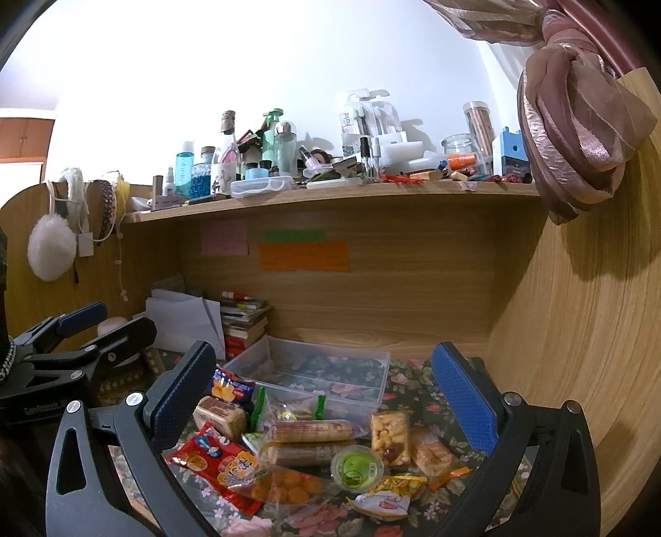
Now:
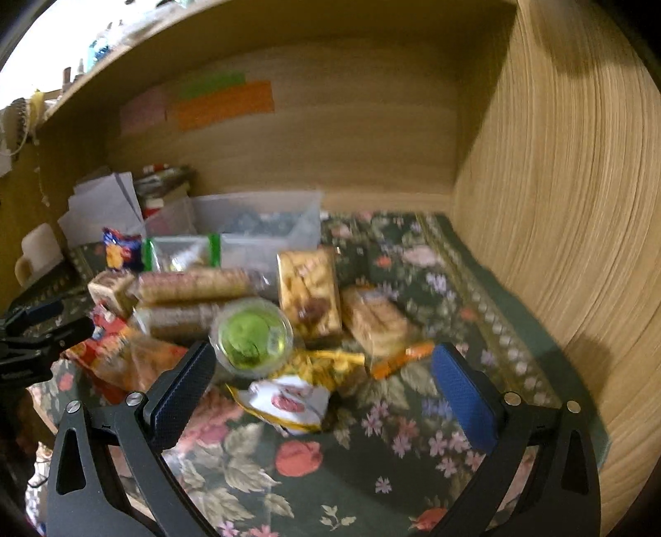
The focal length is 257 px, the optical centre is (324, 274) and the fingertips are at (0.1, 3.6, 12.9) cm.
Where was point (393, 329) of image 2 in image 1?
[443, 460]
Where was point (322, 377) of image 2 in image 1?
[403, 490]
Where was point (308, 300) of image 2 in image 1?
[391, 444]
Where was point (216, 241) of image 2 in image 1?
[322, 399]
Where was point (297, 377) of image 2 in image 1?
[389, 491]
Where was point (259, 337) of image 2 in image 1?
[363, 469]
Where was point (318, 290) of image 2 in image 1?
[397, 438]
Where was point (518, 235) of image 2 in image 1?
[531, 385]
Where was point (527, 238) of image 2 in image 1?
[537, 388]
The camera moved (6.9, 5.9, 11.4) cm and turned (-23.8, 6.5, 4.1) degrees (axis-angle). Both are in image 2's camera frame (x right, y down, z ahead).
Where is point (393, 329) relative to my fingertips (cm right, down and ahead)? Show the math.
Same point in image 1: (443, 460)
Lens distortion: too large to triangulate
Depth ~ 18.6 cm
Right of the camera ~ 5.2 cm
Down from the camera ~ 4.1 cm
From the fingertips = (right, down, depth) - fingertips = (5.2, 4.1, 18.6) - (0.1, 3.6, 12.9) = (5.1, 0.5, 5.7) cm
Between the fingers? no
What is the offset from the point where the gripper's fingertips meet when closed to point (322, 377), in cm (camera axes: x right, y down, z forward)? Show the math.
Same point in image 1: (403, 490)
Lens distortion: too large to triangulate
Depth ~ 14.9 cm
Right of the camera ~ -0.1 cm
Down from the camera ~ 6.3 cm
From the fingertips = (right, down, depth) - fingertips = (-0.1, 6.3, 14.9) - (0.1, 3.6, 12.9) = (-0.2, 2.7, 2.0) cm
Between the fingers? no
